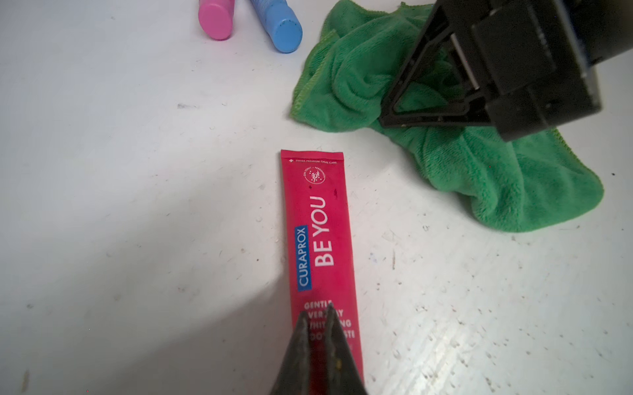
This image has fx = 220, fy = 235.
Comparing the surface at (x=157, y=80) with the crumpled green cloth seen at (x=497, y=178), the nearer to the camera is the crumpled green cloth seen at (x=497, y=178).
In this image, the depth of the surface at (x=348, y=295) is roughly 111 mm.
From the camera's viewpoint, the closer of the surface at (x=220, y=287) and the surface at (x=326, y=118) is the surface at (x=220, y=287).
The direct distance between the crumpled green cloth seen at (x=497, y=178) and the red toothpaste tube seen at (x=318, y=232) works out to 113 mm.
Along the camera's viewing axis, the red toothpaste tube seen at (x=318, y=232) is 121 mm out.
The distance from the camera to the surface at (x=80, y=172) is 142 mm.
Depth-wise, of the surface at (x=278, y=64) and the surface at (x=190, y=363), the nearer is the surface at (x=190, y=363).
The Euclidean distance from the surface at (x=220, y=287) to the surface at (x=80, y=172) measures 118 mm.
